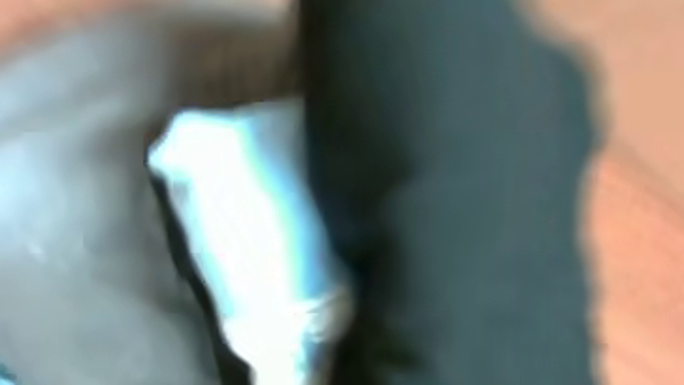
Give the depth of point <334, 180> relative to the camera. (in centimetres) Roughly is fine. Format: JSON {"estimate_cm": 20}
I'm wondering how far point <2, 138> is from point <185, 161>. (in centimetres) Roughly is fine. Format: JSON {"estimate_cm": 10}
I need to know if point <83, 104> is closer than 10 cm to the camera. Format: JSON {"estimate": false}
